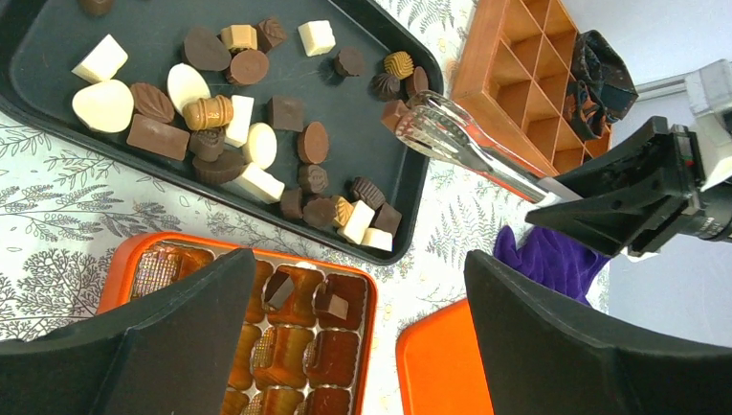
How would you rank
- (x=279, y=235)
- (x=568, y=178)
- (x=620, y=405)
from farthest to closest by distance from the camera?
(x=568, y=178), (x=279, y=235), (x=620, y=405)

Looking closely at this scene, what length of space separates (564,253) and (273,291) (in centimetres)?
46.4

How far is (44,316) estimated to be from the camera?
0.241 m

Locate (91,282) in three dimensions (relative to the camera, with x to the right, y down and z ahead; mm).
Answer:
(-173, 47, 257)

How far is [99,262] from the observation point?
0.852 feet

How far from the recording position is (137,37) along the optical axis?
28.1 centimetres

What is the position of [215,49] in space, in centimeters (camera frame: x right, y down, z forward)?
(-11.0, -11.5, 29.8)

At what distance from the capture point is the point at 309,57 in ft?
1.221

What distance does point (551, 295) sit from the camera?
9.8cm

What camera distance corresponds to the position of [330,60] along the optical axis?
0.388 m

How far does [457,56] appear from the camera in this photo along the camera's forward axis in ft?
1.694

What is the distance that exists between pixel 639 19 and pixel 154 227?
2.587ft

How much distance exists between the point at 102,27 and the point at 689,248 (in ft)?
3.066

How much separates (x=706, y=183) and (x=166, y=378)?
344 millimetres

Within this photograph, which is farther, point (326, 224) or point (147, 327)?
point (326, 224)

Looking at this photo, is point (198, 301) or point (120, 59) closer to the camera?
point (198, 301)

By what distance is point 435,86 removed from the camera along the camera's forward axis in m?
0.456

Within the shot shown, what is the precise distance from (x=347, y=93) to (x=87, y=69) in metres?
0.217

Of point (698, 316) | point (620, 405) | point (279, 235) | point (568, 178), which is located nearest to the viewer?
point (620, 405)

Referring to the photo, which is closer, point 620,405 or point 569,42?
point 620,405

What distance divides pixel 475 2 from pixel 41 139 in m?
0.515

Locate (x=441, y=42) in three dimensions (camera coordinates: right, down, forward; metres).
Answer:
(0.092, -0.200, 0.497)

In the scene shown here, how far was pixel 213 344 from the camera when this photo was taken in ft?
0.363
